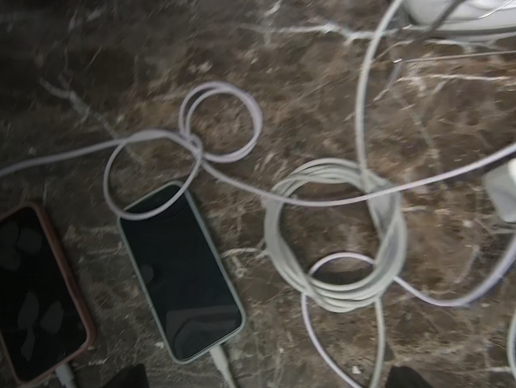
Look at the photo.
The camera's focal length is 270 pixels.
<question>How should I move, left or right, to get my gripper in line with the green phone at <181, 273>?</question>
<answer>left</answer>
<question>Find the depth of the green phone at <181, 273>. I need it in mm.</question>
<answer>245</answer>
